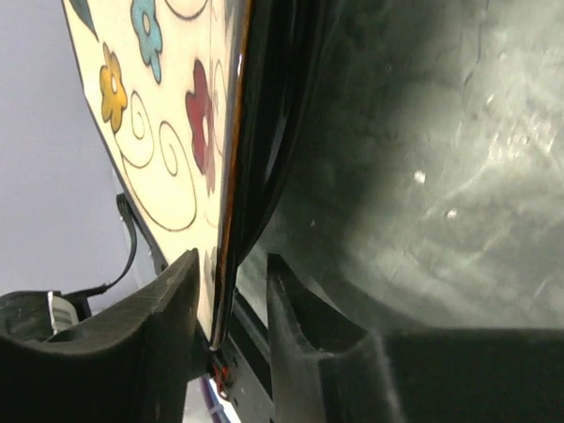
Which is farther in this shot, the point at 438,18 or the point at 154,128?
the point at 154,128

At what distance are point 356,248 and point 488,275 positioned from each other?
0.137ft

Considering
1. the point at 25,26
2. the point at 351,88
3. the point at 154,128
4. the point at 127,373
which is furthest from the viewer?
the point at 25,26

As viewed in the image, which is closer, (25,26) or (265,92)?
(265,92)

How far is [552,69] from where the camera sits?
6.9cm

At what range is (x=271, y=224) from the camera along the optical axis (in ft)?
0.554

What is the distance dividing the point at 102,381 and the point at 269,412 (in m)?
0.176

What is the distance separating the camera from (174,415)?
0.305 feet

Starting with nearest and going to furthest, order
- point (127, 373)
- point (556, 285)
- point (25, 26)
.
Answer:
point (127, 373)
point (556, 285)
point (25, 26)

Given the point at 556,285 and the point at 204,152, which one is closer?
the point at 556,285

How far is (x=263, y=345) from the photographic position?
21.4cm

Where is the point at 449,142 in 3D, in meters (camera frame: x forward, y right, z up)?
(0.088, 0.035, 0.014)

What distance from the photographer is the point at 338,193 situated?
0.125m

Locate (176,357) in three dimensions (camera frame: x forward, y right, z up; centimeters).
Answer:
(9.5, -2.5, -3.5)

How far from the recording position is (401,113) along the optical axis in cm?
9.7

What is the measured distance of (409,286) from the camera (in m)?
0.110

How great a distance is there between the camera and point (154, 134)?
6.31 inches

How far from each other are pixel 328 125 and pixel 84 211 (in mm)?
460

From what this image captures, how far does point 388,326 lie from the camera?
0.122m

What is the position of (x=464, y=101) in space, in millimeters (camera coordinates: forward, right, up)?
(83, 35, 22)

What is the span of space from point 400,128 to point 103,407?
8.3 cm

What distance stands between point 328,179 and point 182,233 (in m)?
0.066

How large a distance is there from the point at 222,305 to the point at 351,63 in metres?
0.083
